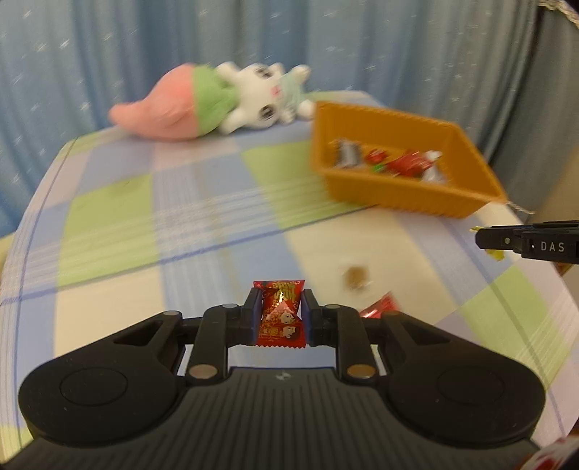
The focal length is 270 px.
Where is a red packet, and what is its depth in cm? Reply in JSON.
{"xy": [280, 328], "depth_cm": 14.0}
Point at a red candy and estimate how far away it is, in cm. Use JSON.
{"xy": [413, 163], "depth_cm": 36.1}
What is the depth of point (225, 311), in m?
0.099
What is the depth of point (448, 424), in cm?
3.7
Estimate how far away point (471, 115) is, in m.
0.938
